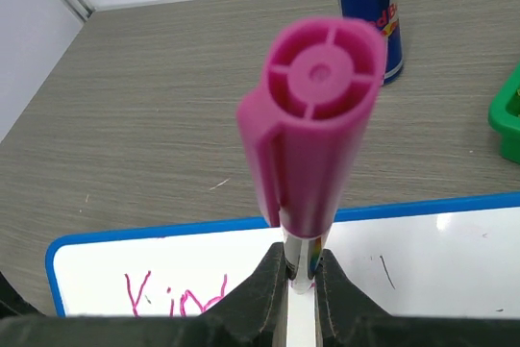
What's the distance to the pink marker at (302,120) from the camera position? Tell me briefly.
That's 4.5 cm.
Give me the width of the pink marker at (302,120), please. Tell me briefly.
Looks like 1.7 cm.
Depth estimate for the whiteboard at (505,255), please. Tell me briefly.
Maybe 17.2 cm.
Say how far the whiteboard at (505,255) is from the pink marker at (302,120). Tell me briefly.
About 15.9 cm.
